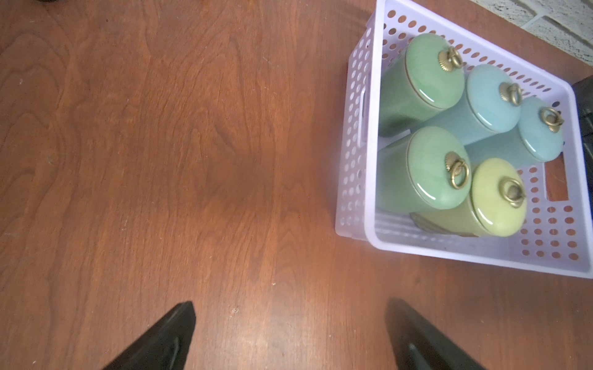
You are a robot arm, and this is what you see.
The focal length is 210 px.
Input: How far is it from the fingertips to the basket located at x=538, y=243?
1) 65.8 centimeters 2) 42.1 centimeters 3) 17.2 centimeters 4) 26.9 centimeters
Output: 2
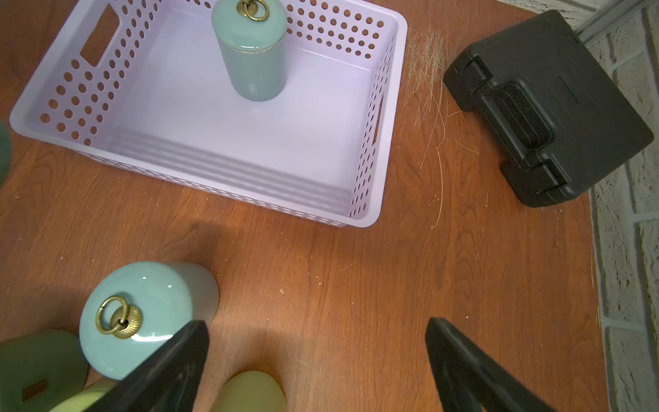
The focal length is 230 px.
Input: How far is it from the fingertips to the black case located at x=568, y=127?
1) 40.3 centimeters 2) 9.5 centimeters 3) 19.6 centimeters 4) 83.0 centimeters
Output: 1
